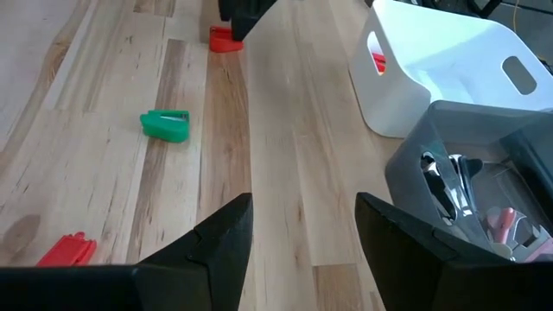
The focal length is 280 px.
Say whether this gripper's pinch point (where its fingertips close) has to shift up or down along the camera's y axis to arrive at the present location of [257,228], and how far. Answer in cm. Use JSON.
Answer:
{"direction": "down", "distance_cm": 3.8}

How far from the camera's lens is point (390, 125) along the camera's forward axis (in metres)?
0.289

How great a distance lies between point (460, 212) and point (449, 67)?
29.0cm

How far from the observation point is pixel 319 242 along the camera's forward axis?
0.225 m

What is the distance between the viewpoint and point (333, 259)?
0.722ft

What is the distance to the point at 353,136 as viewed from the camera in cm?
29.7

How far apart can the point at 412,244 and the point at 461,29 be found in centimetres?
37.7

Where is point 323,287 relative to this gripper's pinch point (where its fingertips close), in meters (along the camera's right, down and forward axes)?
(0.020, 0.079, 0.098)

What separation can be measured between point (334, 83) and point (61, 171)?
28.1 centimetres

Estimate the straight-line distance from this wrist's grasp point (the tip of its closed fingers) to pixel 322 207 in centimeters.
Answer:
13.8

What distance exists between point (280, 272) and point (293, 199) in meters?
0.061

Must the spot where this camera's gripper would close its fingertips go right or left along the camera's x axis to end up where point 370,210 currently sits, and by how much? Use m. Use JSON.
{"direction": "right", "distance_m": 0.018}

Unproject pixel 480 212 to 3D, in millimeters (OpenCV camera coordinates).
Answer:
(200, 56, 278)

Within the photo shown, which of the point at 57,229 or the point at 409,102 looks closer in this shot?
the point at 57,229

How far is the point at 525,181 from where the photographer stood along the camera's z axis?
1.025ft

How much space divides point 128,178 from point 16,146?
8.5cm

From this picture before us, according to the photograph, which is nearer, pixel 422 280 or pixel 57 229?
pixel 422 280

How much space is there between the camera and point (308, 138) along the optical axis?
0.281 meters

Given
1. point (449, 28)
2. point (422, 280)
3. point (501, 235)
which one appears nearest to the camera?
point (422, 280)

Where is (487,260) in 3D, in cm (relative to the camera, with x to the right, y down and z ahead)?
(4.3, 2.2, 5.7)

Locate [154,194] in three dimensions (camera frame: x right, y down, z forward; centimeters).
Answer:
(-9.8, 3.0, 21.4)

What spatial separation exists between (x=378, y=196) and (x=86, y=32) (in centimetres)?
34.0

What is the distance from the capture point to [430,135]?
215mm

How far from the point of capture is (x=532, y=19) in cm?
288.7

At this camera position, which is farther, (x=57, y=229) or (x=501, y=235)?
(x=501, y=235)

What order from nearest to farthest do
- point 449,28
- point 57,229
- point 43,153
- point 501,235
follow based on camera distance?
point 57,229
point 43,153
point 501,235
point 449,28

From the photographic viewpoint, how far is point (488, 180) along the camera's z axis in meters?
0.304
